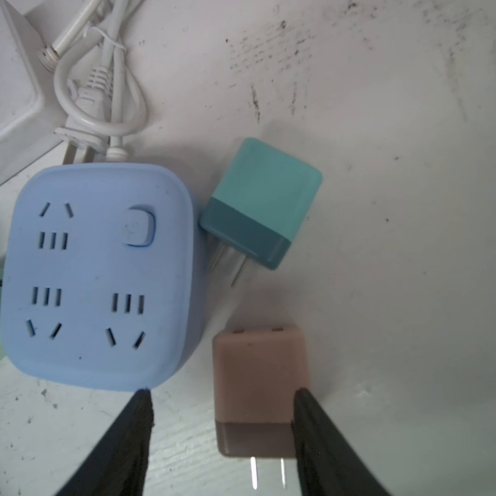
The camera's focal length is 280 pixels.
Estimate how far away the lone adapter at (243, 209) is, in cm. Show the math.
Actual size ≈ 4.0 cm
Edge pixels: (213, 193), (294, 238)
Size in the image = √((294 − 213)² + (238 − 193)²) = 93 px
Depth = focal length × actual size ÷ size in the image = 280 × 4.0 ÷ 93 = 12.0 cm
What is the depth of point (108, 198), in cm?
13.1
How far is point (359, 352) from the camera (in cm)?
13.2
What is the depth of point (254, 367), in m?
0.113
